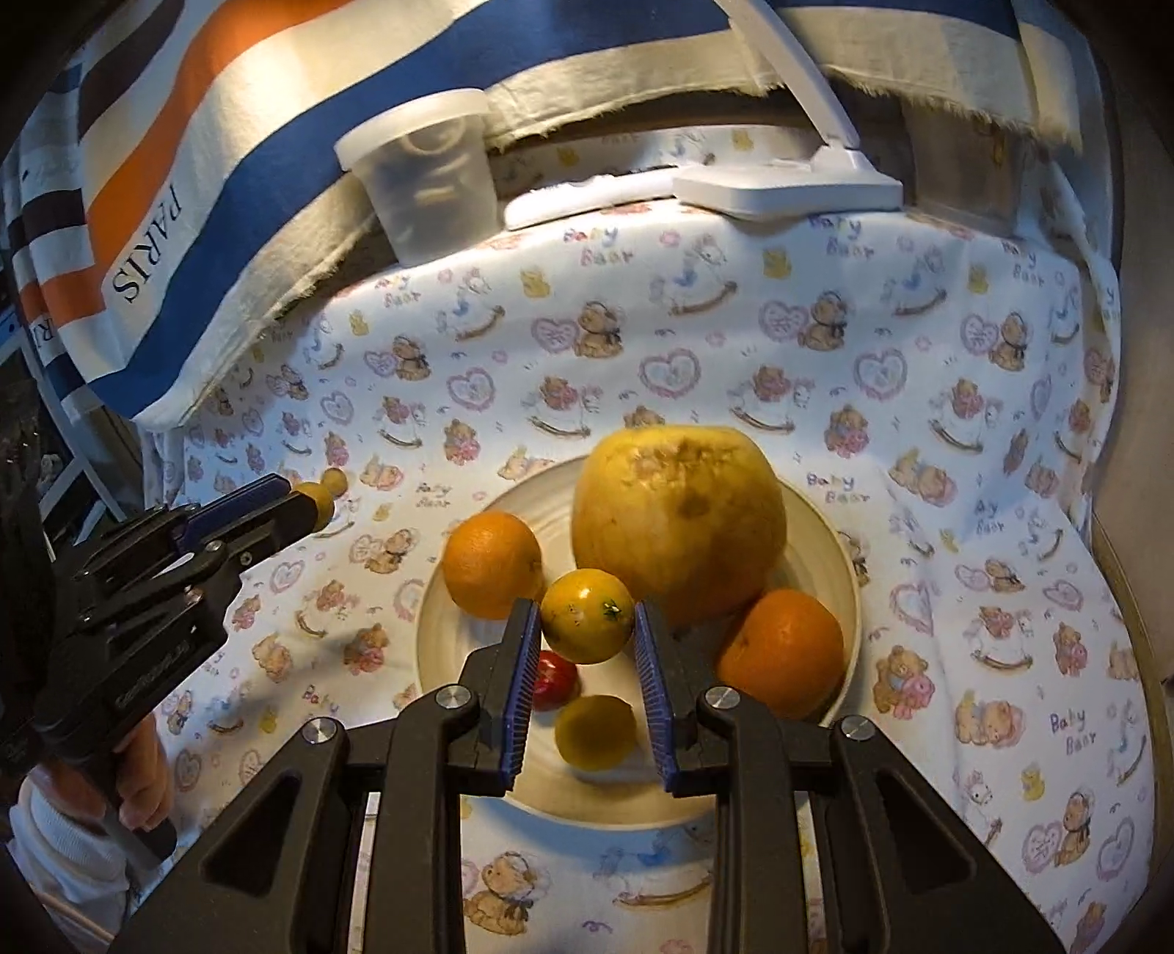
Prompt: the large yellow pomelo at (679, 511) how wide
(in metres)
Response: Best guess: 0.08 m.

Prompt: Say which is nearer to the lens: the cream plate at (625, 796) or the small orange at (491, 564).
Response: The cream plate, by the look of it.

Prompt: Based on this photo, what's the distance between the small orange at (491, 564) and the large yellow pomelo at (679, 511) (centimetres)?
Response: I get 9 cm.

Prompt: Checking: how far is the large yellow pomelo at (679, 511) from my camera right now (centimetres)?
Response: I'd estimate 14 cm.

